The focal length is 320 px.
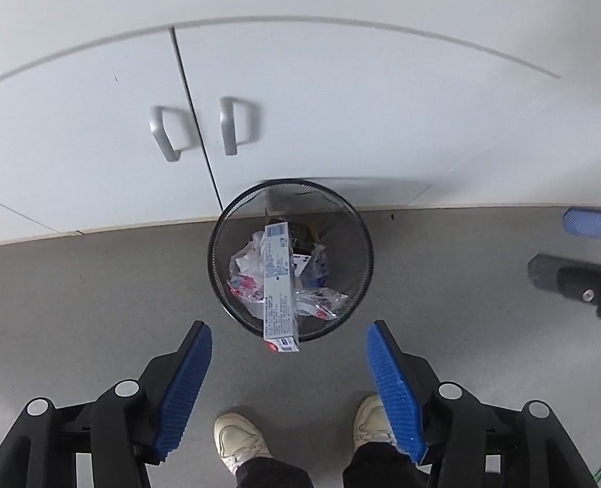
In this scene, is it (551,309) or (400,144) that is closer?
(400,144)

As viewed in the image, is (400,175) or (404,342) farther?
(404,342)

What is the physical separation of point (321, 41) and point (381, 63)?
6.4 centimetres

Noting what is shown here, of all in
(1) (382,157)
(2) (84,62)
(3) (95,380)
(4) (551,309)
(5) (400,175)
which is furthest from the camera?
(4) (551,309)

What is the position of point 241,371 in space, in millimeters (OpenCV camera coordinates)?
(-133, 290, 681)

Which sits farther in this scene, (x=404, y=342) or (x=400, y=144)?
(x=404, y=342)

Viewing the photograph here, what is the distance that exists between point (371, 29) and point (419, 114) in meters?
0.165

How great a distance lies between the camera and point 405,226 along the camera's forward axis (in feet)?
2.609

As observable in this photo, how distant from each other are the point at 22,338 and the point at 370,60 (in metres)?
0.981

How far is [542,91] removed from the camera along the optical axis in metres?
0.269

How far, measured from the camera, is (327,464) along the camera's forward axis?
0.661 metres

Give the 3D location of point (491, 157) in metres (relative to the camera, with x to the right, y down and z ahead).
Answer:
(0.334, -0.152, 0.477)

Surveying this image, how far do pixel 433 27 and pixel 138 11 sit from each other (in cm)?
21.9

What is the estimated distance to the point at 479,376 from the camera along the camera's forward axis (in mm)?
751

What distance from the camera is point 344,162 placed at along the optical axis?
1.547 feet

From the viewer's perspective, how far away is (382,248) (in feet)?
2.548

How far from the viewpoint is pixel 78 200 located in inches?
18.14

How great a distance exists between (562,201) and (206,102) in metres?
1.179

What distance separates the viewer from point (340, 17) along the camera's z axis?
19.2 centimetres

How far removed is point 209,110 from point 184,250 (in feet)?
1.563

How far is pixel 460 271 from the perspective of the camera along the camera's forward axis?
796mm

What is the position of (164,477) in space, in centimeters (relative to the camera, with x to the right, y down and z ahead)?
(-33.4, 58.4, 59.4)

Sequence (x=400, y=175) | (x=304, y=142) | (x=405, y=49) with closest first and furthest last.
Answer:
1. (x=405, y=49)
2. (x=304, y=142)
3. (x=400, y=175)
